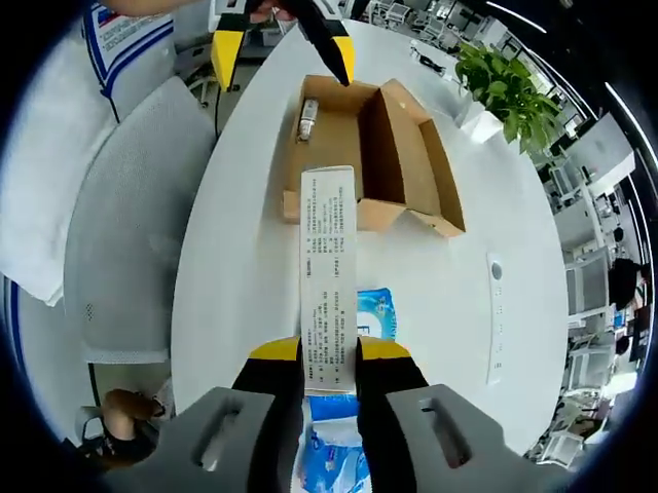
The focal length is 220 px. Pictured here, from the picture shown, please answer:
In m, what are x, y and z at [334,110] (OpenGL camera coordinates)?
(0.009, 0.295, -0.415)

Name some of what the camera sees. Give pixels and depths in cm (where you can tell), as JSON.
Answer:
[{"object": "potted plant", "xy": [504, 82]}, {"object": "pack", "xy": [329, 257], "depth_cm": 10.2}, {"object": "small tube", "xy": [306, 116], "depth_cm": 36.1}, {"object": "shoe box", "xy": [360, 154], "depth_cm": 38.9}, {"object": "small socket plate", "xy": [496, 272], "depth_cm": 36.9}, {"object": "grey mesh chair", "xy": [134, 236]}]

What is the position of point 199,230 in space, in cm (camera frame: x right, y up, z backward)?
(-20.2, 2.0, -29.1)

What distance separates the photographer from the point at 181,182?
0.296 meters

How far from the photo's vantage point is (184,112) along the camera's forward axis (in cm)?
25.6

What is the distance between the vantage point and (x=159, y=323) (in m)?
0.229

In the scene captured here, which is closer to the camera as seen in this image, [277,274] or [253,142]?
[277,274]

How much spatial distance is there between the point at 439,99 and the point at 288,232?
0.714 metres

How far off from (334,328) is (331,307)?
0.034 ft

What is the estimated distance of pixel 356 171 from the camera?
1.229ft

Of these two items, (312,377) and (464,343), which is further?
(464,343)

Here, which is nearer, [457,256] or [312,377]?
[312,377]

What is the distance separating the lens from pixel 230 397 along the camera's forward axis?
0.173 ft

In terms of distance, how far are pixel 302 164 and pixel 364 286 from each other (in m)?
0.228

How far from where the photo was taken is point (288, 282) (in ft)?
0.962

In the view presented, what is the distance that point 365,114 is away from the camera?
1.341 feet

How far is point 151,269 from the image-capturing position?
232 millimetres

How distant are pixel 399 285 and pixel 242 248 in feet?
0.799
